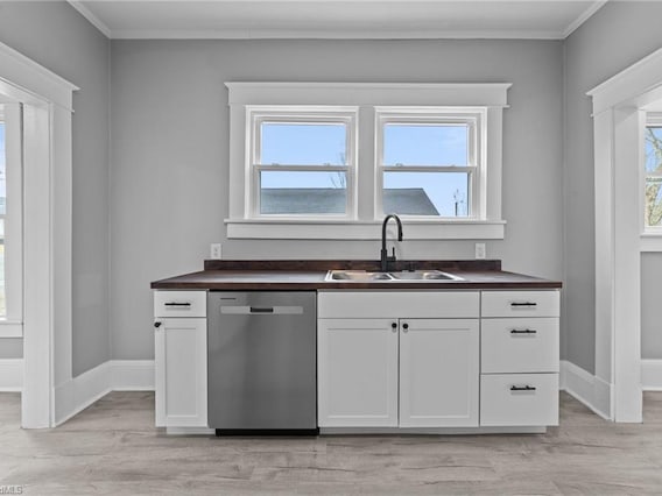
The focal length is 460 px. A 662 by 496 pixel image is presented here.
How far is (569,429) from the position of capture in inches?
104

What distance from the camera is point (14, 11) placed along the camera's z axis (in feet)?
8.03

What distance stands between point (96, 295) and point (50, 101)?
1.29 meters

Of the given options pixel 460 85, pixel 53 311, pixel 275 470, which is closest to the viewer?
pixel 275 470

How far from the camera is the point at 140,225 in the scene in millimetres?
3408

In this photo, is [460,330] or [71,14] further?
[71,14]

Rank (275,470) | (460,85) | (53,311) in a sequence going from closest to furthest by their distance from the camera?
1. (275,470)
2. (53,311)
3. (460,85)

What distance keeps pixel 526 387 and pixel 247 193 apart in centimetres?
223

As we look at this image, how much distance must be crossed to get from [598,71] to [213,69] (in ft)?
8.58

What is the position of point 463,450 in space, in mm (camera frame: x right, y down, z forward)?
(698, 1065, 2403)

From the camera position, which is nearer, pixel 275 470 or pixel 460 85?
pixel 275 470

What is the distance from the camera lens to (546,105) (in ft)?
10.9

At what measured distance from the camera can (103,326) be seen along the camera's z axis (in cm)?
335

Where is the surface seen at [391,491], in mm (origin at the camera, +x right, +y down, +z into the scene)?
(266, 1077, 2024)

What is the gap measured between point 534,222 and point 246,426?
2.42m

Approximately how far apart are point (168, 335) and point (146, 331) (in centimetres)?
102

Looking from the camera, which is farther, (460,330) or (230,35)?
(230,35)

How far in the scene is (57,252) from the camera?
9.24ft

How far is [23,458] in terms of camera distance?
2379 mm

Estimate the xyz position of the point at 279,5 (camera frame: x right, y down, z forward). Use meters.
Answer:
(-0.33, -1.57, 2.99)

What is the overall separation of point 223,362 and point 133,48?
241cm

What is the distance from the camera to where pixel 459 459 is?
7.56 feet

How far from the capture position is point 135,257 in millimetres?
3411
